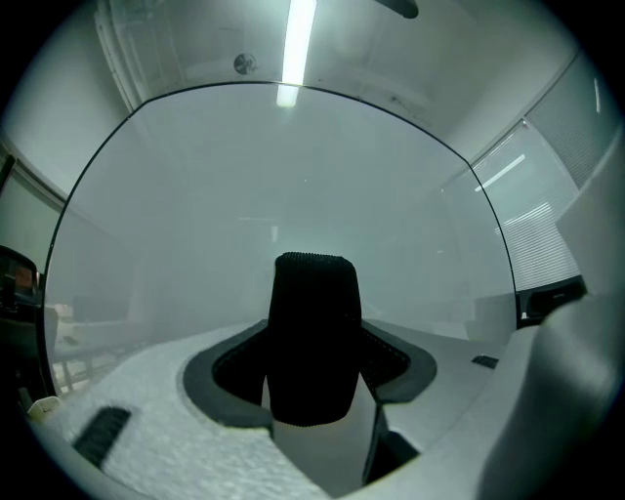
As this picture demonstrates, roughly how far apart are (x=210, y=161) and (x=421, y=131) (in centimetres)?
53.1

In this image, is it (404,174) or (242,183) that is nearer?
(242,183)

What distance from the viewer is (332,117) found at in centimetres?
20.6

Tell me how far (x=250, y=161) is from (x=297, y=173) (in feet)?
0.185

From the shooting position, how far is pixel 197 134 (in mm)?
148

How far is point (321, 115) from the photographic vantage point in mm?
202

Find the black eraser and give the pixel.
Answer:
(312, 293)

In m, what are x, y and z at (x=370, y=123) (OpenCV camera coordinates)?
(0.115, -0.250, 0.230)

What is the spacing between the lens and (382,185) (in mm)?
177

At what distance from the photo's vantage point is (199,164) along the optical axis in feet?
0.441

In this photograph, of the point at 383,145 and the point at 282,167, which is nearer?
the point at 282,167

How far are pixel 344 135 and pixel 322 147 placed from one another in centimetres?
6.0

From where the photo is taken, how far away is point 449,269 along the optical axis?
165 millimetres

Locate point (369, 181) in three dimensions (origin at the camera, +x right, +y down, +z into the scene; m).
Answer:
(0.073, -0.087, 0.173)

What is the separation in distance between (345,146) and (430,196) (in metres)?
0.160

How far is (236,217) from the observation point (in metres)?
0.126

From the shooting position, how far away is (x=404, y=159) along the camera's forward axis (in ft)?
0.703

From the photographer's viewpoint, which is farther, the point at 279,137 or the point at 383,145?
the point at 383,145
